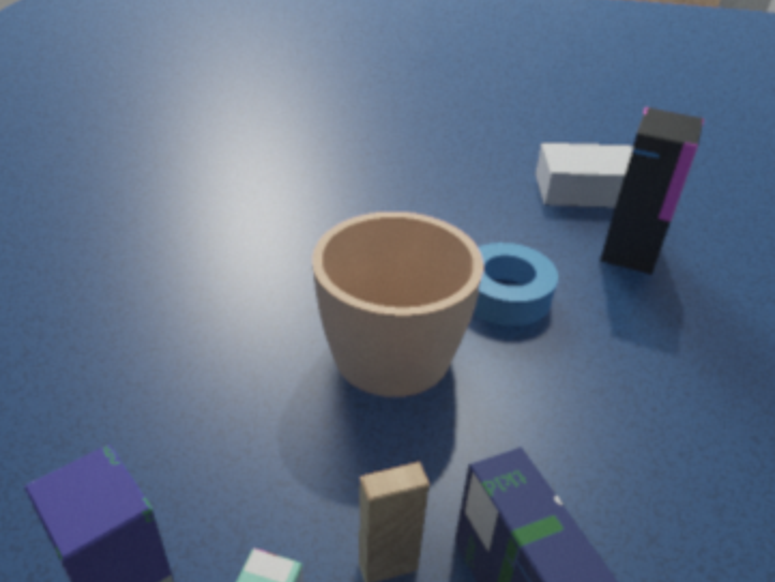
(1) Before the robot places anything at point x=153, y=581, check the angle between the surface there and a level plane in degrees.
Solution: 90
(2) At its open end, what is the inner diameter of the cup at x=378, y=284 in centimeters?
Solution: 8
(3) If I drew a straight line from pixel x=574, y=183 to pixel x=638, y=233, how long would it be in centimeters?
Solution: 8
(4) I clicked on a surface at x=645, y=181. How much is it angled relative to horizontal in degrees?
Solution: 90
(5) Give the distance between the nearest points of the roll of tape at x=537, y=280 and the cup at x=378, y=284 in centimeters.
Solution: 2
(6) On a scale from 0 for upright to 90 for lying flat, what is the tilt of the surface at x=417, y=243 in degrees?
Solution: 4
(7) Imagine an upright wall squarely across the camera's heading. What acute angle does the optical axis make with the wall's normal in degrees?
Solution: 39
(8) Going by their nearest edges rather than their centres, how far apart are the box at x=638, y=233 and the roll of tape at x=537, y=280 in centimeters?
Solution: 5
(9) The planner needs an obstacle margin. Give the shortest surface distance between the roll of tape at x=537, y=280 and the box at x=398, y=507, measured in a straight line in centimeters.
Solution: 16
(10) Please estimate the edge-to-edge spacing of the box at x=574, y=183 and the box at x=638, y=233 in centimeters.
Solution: 3
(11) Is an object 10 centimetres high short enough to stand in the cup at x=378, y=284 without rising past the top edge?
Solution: nope
